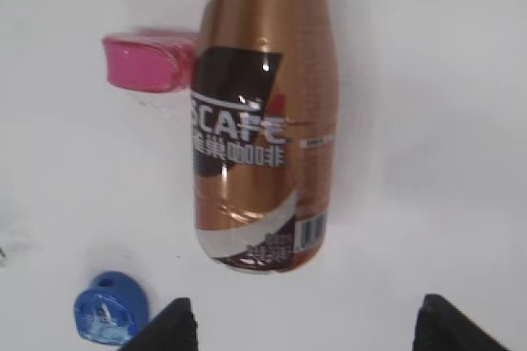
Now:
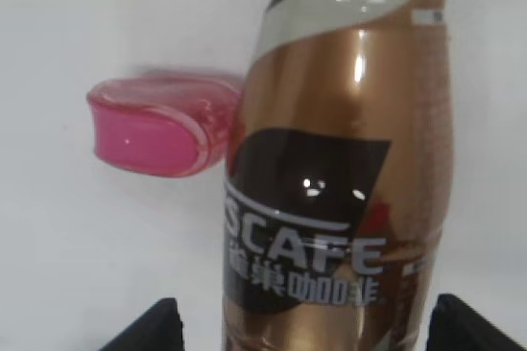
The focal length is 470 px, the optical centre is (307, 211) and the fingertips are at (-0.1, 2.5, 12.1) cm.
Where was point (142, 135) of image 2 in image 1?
[137, 62]
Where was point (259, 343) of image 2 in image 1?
[212, 199]
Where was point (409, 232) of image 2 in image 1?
[300, 116]
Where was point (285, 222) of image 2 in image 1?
[223, 107]
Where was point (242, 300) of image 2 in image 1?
[201, 170]
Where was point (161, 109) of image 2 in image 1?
[149, 43]
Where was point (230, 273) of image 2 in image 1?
[195, 155]
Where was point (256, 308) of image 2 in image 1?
[210, 172]
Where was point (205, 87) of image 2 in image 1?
[179, 38]
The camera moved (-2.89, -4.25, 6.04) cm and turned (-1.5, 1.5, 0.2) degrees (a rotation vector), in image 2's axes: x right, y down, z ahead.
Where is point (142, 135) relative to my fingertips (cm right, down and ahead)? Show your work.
In image 1: (137, 62)
Lens distortion: small
Without the rotation = (137, 62) rotated by (1.5, -1.5, -0.2) degrees = (121, 47)
Parallax in y = 47 - 135 = -88 px
Pixels from centre = 47 - 211 = -164 px
Depth = (focal length · move down - pixels from centre · move ahead) / parallax = (470 · (-4.25) - (-164) · 6.04) / (-88) = (-1997.5 - (-990.56)) / (-88) = -1006.94 / (-88) = 11.4 cm
Right of the camera = (x - centre x) · depth / focal length = (142 - 307) · 11.4 / 470 = -4.0 cm
Down from the camera = (y - centre y) · depth / focal length = (135 - 211) · 11.4 / 470 = -1.8 cm
Offset = (right, down, depth) - fingertips = (-4.0, -1.8, 11.4) - (-0.1, 2.5, 12.1) = (-3.9, -4.3, -0.7) cm
Between the fingers? no
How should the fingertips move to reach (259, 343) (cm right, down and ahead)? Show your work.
In image 1: (212, 199)
Lens distortion: small
Without the rotation = (212, 199) rotated by (1.5, -1.5, -0.2) degrees = (199, 187)
Parallax in y = 187 - 343 = -156 px
Pixels from centre = 187 - 211 = -24 px
Depth = (focal length · move down - pixels from centre · move ahead) / parallax = (470 · (-4.25) - (-24) · 6.04) / (-156) = (-1997.5 - (-144.96)) / (-156) = -1852.54 / (-156) = 11.9 cm
Right of the camera = (x - centre x) · depth / focal length = (259 - 307) · 11.9 / 470 = -1.2 cm
Down from the camera = (y - centre y) · depth / focal length = (343 - 211) · 11.9 / 470 = 3.3 cm
Offset = (right, down, depth) - fingertips = (-1.2, 3.3, 11.9) - (-0.1, 2.5, 12.1) = (-1.1, 0.8, -0.2) cm
Between the fingers? yes
